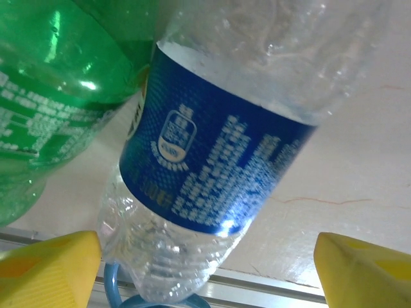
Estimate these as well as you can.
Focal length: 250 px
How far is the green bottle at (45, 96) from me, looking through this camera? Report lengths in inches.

2.3 inches

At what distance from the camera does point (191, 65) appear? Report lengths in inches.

2.4 inches

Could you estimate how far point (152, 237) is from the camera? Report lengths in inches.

3.1 inches

